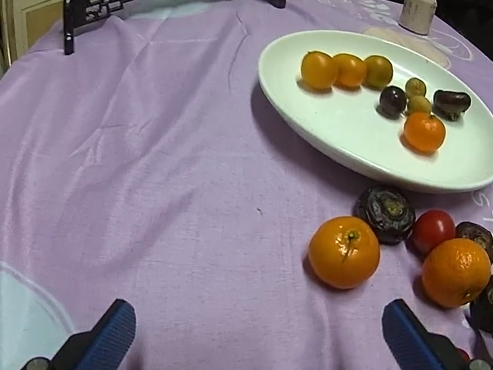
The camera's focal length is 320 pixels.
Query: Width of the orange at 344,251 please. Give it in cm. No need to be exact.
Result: 4
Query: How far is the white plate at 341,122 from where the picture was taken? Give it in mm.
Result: 262
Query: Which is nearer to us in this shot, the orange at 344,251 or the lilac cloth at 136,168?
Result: orange
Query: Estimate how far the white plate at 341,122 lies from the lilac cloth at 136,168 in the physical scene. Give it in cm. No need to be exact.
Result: 18
